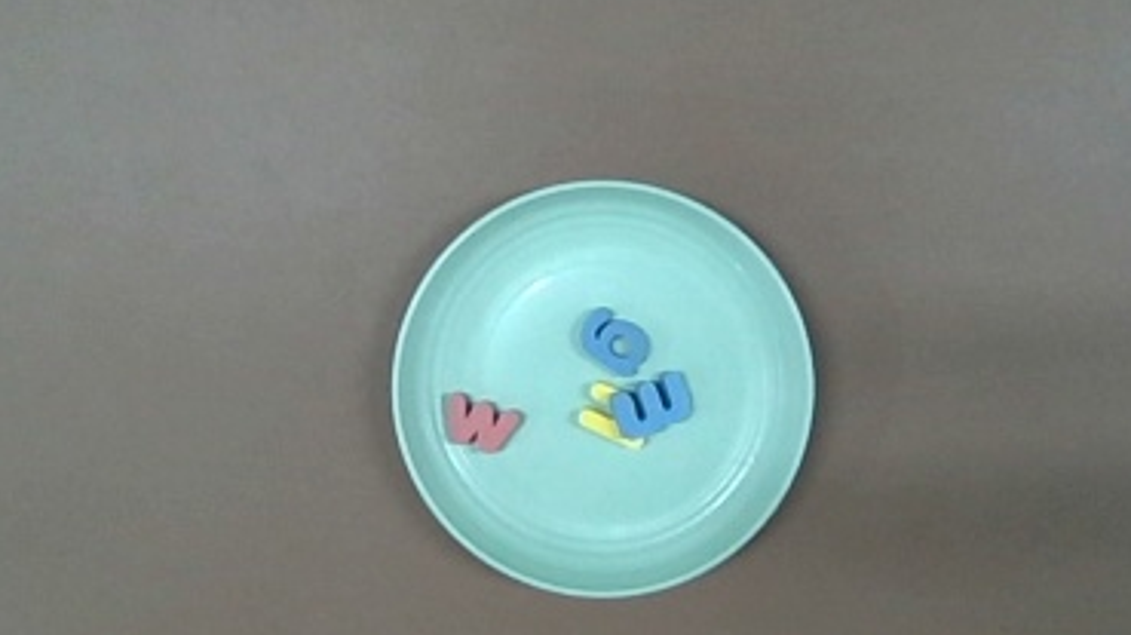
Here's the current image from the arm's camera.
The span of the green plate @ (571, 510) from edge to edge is 20 cm.
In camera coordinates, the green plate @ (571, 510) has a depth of 59 cm.
